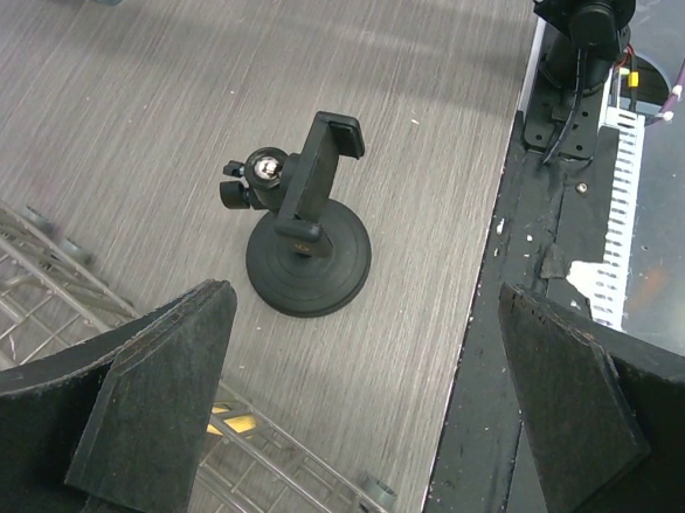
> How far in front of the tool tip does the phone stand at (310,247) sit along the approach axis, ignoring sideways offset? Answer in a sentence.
Along where the gripper points, the separation between its tips and the phone stand at (310,247) is 0.064 meters.
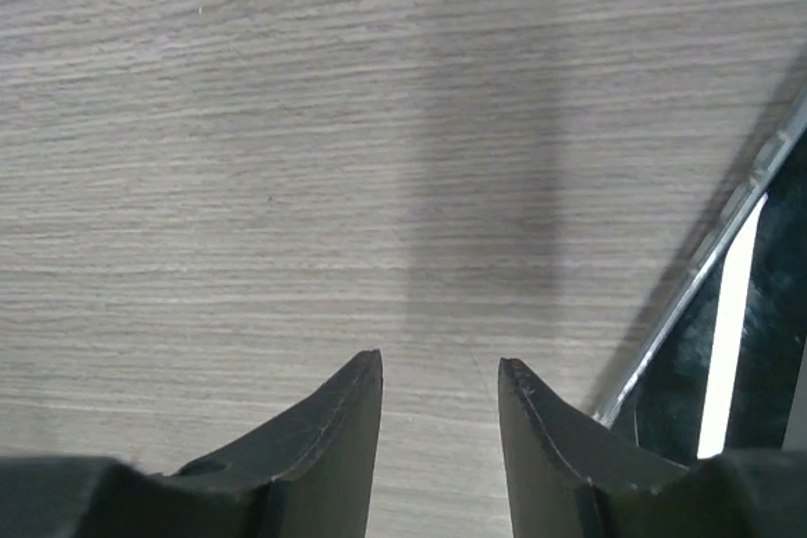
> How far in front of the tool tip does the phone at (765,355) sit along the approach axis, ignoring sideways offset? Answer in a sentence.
Along where the gripper points, the separation between its tips and the phone at (765,355) is 0.007 meters.
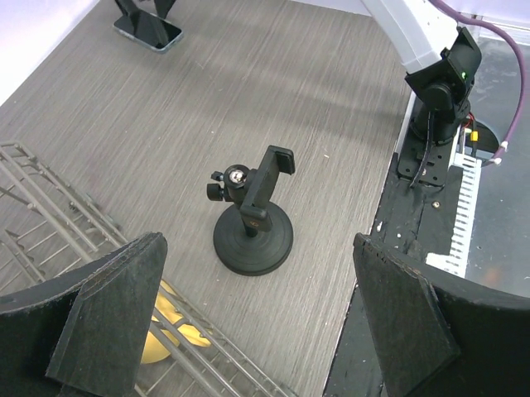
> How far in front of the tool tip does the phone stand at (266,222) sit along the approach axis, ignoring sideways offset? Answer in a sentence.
Along where the gripper points, the separation between its tips and the phone stand at (266,222) is 0.081 meters.
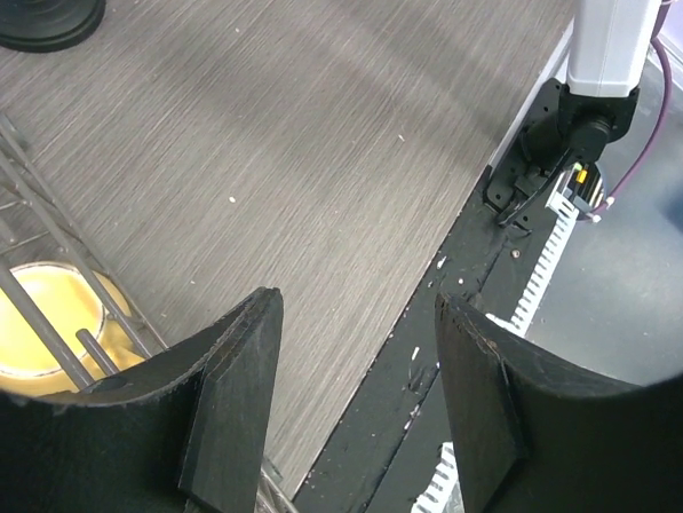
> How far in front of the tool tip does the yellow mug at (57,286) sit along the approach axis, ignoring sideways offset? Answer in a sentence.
Along where the gripper points, the separation between its tips and the yellow mug at (57,286) is 0.043 meters.
